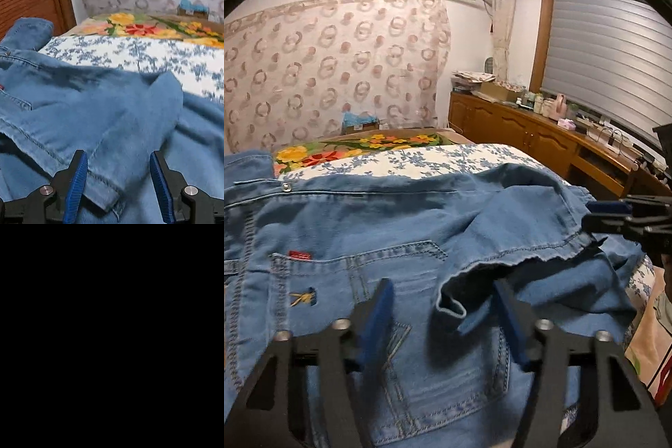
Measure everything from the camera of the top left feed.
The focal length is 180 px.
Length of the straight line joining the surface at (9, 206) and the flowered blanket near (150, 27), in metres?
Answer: ~1.299 m
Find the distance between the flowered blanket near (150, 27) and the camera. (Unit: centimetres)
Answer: ~116.6 cm
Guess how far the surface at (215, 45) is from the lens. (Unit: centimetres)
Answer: ~93.4 cm
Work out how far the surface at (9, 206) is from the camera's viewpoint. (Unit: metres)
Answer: ~0.068 m
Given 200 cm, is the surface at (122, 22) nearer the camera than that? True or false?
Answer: true
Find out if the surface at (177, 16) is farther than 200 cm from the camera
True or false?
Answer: false
